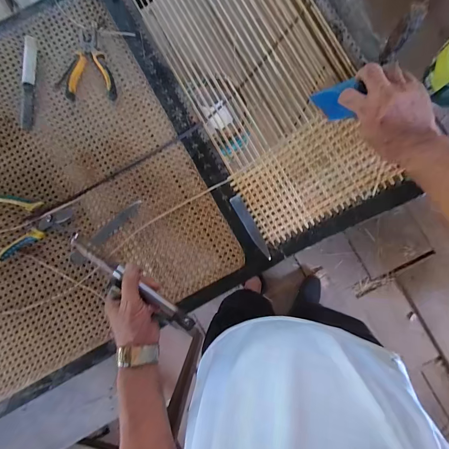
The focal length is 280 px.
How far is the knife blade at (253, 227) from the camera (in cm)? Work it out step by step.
Opposite edges: (233, 196), (271, 260)
True size across the view: about 15.0 cm
Size in pixels = sqrt((271 - 233)^2 + (260 - 196)^2) = 74 px
Distance from the camera = focal length * true size / size in pixels = 280 * 15.0 / 74 = 56.8 cm
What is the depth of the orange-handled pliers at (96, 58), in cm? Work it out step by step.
Opposite edges: (95, 23), (71, 101)
True size across the view: about 17.0 cm
Size in pixels = sqrt((95 - 71)^2 + (101 - 23)^2) = 82 px
Distance from the camera = focal length * true size / size in pixels = 280 * 17.0 / 82 = 58.0 cm
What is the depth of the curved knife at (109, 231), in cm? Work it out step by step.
Opposite edges: (71, 262), (139, 200)
True size across the view: about 19.3 cm
Size in pixels = sqrt((139 - 71)^2 + (262 - 200)^2) = 92 px
Distance from the camera = focal length * true size / size in pixels = 280 * 19.3 / 92 = 58.7 cm
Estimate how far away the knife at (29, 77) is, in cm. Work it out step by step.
Opposite edges: (30, 35), (26, 131)
True size across the view: about 20.2 cm
Size in pixels = sqrt((30 - 26)^2 + (131 - 35)^2) = 96 px
Distance from the camera = focal length * true size / size in pixels = 280 * 20.2 / 96 = 58.9 cm
